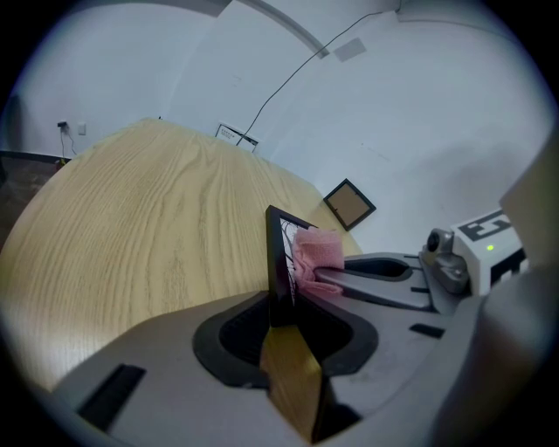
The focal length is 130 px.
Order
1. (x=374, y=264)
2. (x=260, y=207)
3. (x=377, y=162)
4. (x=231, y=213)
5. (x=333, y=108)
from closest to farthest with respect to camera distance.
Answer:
(x=374, y=264) → (x=231, y=213) → (x=260, y=207) → (x=377, y=162) → (x=333, y=108)

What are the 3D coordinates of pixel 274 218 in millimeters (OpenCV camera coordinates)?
(-7, -6, 177)

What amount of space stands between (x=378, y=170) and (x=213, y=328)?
0.502m

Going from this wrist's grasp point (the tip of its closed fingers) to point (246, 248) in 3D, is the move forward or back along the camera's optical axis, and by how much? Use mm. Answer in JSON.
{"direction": "forward", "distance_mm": 25}

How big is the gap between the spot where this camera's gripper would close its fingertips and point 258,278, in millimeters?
29

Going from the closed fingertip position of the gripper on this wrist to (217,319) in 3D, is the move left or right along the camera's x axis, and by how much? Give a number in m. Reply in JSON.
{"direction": "left", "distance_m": 0.038}

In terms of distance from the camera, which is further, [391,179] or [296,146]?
[296,146]

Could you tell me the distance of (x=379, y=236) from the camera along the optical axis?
32.2cm

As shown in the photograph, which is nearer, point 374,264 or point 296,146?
point 374,264

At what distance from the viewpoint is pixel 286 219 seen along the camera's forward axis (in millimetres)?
195

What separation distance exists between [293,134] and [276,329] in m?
0.910

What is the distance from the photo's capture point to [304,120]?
2.189 feet

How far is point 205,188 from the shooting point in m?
0.158

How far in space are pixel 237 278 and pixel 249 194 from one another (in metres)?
0.140

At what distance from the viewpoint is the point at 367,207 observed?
13.80 inches

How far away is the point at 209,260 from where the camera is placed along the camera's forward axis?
103 millimetres

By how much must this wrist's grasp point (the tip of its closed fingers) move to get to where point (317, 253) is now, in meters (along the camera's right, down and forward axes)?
(0.027, -0.025, 0.009)

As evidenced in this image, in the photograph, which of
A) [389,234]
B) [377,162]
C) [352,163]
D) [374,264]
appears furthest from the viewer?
[352,163]

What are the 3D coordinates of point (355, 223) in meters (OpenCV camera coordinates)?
(0.232, 0.000, 0.368)

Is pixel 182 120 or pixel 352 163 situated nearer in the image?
pixel 352 163

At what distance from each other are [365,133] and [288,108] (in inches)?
24.65

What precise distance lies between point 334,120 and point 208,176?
636 millimetres

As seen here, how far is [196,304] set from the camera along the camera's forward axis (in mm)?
76

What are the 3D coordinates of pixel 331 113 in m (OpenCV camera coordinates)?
(0.257, -0.549, 0.517)

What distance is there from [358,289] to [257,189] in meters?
0.214

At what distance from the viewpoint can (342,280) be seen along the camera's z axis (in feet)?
0.318

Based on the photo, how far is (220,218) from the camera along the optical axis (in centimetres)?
14.1
